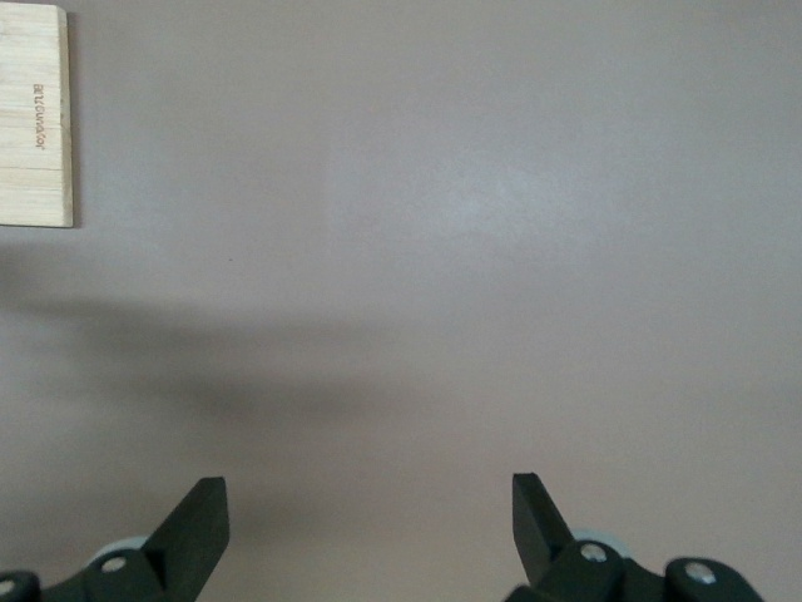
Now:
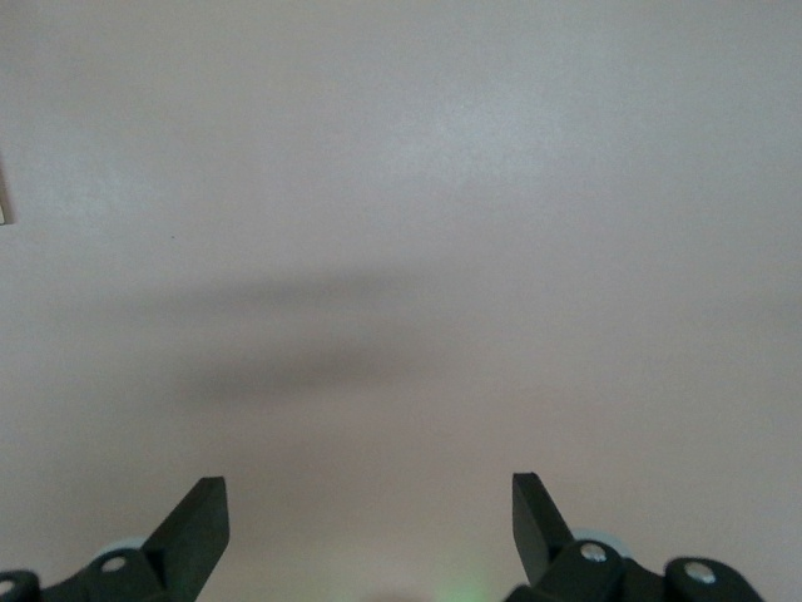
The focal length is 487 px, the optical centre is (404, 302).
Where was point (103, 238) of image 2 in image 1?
[163, 253]
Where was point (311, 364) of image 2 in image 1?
[345, 400]
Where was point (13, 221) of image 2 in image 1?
[80, 226]
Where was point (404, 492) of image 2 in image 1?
[419, 542]
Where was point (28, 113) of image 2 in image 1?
[116, 129]
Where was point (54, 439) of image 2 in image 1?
[75, 445]
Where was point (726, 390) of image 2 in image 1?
[751, 475]
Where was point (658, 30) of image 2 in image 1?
[710, 126]
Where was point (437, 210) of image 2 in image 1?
[488, 265]
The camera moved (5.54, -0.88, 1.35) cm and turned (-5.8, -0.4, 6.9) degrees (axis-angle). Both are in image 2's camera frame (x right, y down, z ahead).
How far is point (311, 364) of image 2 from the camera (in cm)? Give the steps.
Match in image 1: (345, 400)
Lens distortion: small
With the camera's turn undone = (345, 400) rotated by (5.8, 0.4, -6.9) degrees = (358, 356)
Disparity in x = 358 − 311 = 47 px
Pixels from centre = 358 − 404 = -46 px
Depth = (focal length × move right − pixels from centre × move ahead) ÷ disparity = (487 × 5.54 − (-46) × 1.35) ÷ 47 = (2697.98 − (-62.1)) ÷ 47 = 2760.08 ÷ 47 = 58.7 cm
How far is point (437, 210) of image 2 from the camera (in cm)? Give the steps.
Match in image 1: (488, 265)
Lens distortion: small
With the camera's turn undone = (488, 265) rotated by (5.8, 0.4, -6.9) degrees = (485, 205)
Disparity in x = 485 − 437 = 48 px
Pixels from centre = 485 − 404 = 81 px
Depth = (focal length × move right − pixels from centre × move ahead) ÷ disparity = (487 × 5.54 − 81 × 1.35) ÷ 48 = (2697.98 − 109.35) ÷ 48 = 2588.63 ÷ 48 = 53.9 cm
